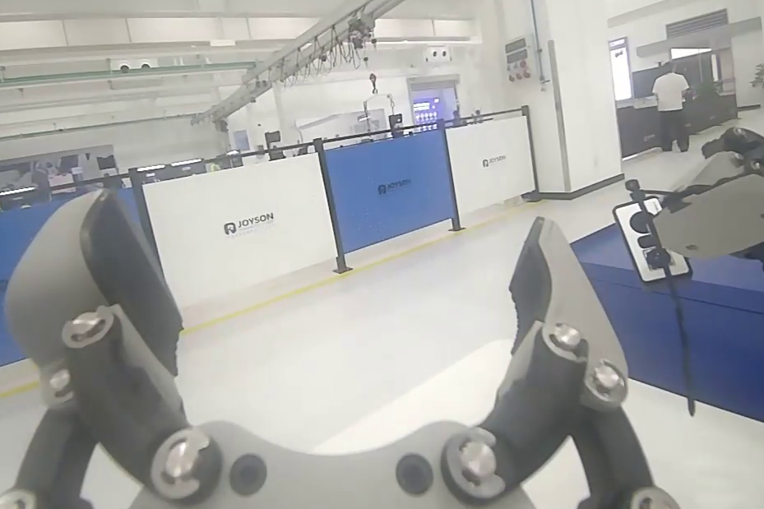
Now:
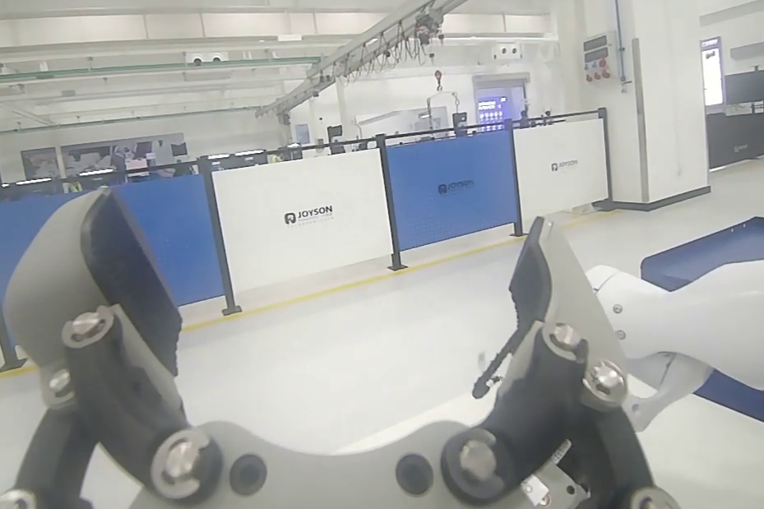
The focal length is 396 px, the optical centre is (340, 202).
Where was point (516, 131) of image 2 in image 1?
[449, 131]
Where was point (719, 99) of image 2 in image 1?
[627, 93]
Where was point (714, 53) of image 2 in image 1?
[622, 51]
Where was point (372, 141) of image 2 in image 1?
[310, 146]
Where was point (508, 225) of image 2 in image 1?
[446, 221]
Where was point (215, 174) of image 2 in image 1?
[148, 187]
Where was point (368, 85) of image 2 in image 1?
[305, 90]
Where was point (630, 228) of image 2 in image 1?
[556, 216]
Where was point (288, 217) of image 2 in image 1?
[228, 227]
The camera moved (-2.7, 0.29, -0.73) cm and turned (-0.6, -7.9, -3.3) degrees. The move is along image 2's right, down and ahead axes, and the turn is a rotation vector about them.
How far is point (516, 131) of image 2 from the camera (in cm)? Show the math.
Same point in image 1: (449, 131)
Lens distortion: small
Without the rotation = (449, 131) rotated by (0.6, 7.9, 3.3) degrees = (515, 131)
Parallax in x = 515 − 516 = -1 px, too small to triangulate
Estimated depth ≈ 388.2 cm
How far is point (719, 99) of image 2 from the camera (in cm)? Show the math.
Same point in image 1: (627, 93)
Lens distortion: too large to triangulate
Estimated depth ≈ 493.6 cm
